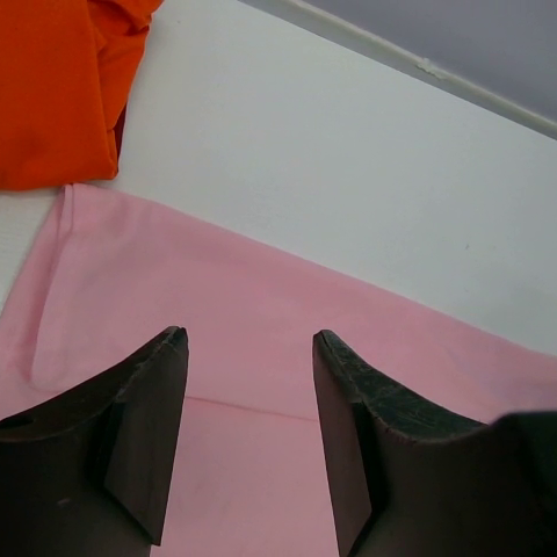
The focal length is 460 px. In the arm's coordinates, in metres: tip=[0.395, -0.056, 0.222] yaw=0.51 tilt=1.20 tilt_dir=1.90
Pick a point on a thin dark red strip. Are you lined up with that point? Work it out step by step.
Thin dark red strip: at (117, 125)
Where the gripper would land, going straight down: (142, 375)
Offset right in the picture ≈ -0.035 m
Offset up in the picture ≈ 0.190 m
Picture right, in the arm's axes = (cos(yaw), sin(yaw)) = (cos(0.51), sin(0.51)) = (0.873, 0.488)
Picture up, in the arm's axes = (-sin(yaw), cos(yaw)) = (-0.488, 0.873)
Move = offset right × picture right + offset up × picture up = -0.035 × (0.873, 0.488) + 0.190 × (-0.488, 0.873) = (-0.123, 0.149) m
Target = tip + move = (0.395, -0.056) + (-0.123, 0.149) = (0.272, 0.093) m
Distance to move = √((-0.123)² + 0.149²) = 0.193 m
Lined up (within 0.02 m)? 0.193 ≥ 0.02, so no
